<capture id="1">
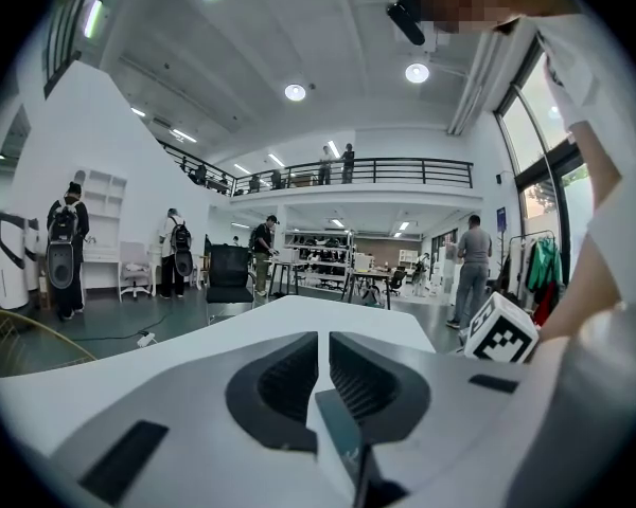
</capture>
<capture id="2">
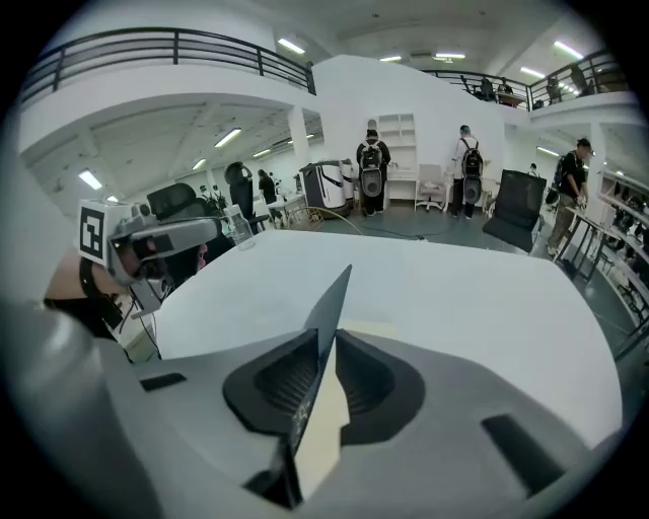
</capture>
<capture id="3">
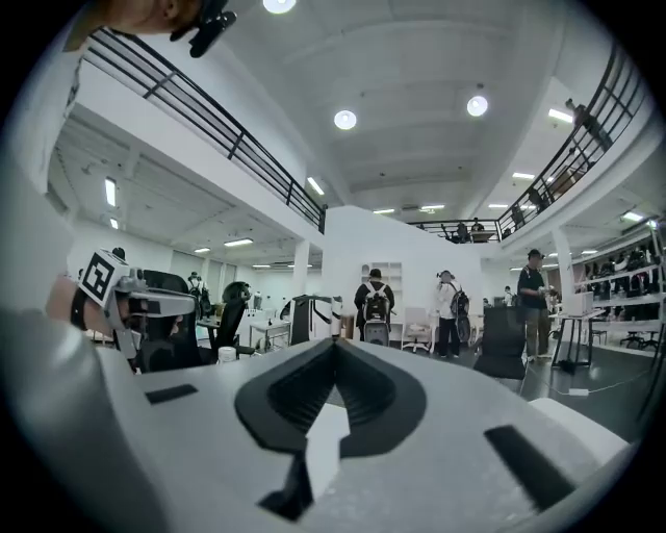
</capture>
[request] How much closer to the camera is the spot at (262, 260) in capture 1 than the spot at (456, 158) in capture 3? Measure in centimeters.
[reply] 91 centimetres.
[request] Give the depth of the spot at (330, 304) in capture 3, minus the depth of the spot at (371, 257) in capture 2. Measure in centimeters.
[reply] 245 centimetres.
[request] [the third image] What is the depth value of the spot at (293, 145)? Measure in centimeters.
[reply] 369 centimetres.
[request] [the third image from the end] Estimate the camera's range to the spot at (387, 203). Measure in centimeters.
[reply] 357 centimetres.
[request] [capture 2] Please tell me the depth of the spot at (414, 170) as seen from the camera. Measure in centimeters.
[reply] 267 centimetres.
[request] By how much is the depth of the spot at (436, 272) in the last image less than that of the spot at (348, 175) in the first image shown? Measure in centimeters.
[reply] 90 centimetres.
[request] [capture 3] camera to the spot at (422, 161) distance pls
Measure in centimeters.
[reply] 478 centimetres.
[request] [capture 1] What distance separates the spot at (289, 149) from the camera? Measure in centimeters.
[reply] 619 centimetres.
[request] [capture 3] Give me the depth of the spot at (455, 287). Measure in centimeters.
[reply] 255 centimetres.
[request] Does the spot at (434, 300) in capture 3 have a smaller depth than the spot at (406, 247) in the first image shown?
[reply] Yep.
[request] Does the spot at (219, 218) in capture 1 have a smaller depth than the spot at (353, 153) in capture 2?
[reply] Nope.
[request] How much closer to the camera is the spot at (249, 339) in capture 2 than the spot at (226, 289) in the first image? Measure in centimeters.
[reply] 152 centimetres.
